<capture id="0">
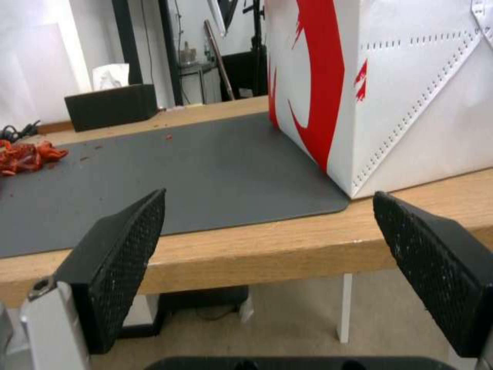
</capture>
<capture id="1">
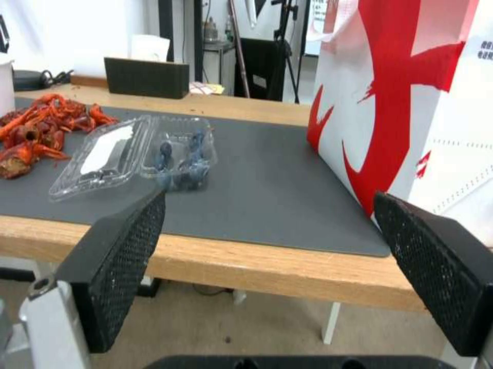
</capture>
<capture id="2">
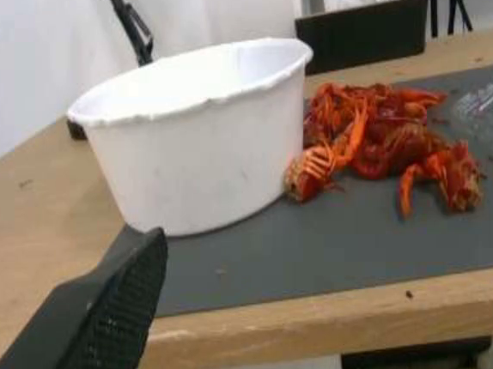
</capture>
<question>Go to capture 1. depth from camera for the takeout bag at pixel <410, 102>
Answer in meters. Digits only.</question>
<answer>0.249</answer>
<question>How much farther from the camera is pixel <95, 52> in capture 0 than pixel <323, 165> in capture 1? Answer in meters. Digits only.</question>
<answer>0.398</answer>
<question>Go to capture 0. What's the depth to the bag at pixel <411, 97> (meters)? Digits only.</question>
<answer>0.199</answer>
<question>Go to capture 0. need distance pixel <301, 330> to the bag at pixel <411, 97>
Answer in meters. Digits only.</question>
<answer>1.014</answer>
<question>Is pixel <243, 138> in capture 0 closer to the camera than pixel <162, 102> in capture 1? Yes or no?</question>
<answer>Yes</answer>
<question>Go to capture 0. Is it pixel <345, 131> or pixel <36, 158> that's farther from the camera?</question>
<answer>pixel <36, 158></answer>
